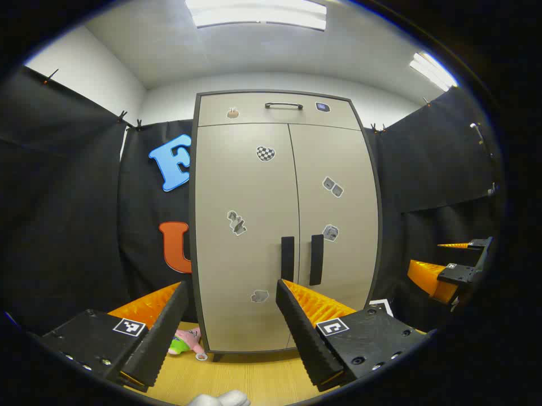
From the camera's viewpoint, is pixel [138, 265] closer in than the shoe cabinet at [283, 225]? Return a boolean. False
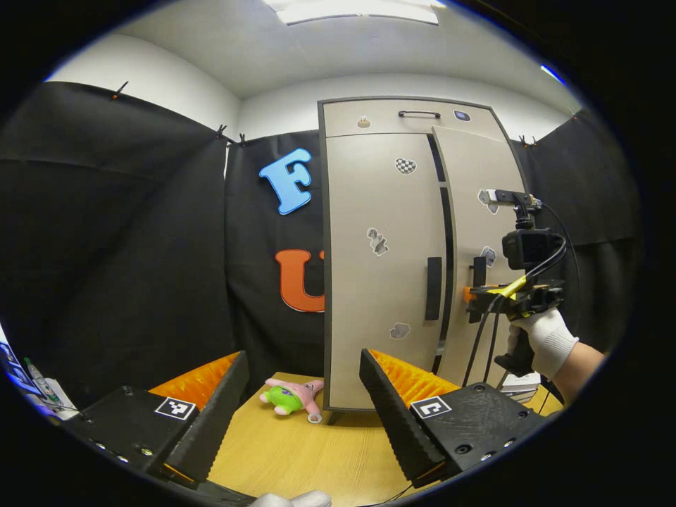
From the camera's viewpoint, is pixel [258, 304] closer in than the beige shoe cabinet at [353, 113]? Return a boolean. False
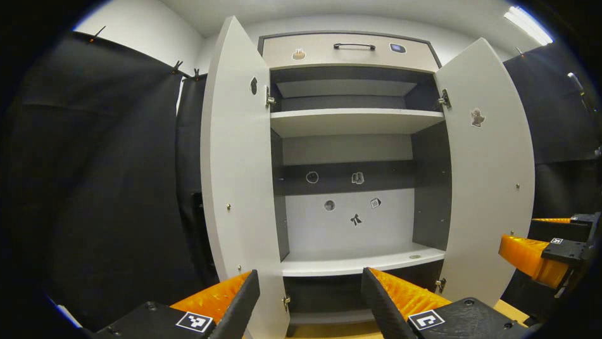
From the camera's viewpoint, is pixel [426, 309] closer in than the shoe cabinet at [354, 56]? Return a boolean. True
